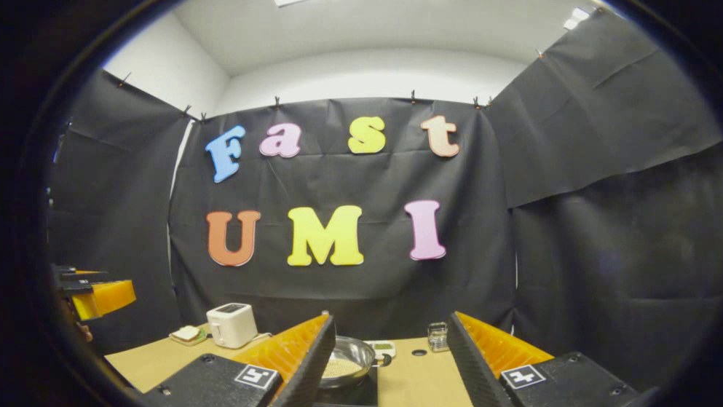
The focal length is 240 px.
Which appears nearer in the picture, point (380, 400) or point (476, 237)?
point (380, 400)

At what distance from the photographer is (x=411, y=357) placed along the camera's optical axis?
62.0 cm

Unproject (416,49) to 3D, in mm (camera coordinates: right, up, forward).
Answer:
(438, 1672, 1706)

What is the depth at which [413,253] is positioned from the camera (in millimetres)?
1037

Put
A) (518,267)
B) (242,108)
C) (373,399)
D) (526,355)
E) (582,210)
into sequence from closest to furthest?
(526,355) → (373,399) → (582,210) → (518,267) → (242,108)

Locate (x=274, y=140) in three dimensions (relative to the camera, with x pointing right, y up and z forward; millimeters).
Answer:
(-518, 426, 1284)

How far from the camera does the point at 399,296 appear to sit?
38.48 inches

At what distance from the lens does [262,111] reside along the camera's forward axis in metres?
1.375

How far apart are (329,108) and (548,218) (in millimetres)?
1362

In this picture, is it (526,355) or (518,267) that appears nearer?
(526,355)

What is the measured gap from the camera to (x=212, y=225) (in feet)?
3.648

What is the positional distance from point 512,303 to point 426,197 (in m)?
0.760

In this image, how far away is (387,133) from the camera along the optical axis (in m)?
1.301

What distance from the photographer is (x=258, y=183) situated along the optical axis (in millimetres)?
1195

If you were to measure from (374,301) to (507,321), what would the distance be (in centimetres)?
68.4

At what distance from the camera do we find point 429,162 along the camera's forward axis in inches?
47.53

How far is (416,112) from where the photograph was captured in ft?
4.447

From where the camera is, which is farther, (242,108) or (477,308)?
(242,108)

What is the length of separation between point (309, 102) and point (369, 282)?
127.4 cm

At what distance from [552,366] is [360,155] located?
127.3 centimetres

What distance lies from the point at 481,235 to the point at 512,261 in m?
0.221

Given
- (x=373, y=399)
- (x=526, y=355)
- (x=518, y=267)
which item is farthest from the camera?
(x=518, y=267)

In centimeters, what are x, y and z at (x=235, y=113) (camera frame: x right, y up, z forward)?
(-89.4, 73.0, 135.5)
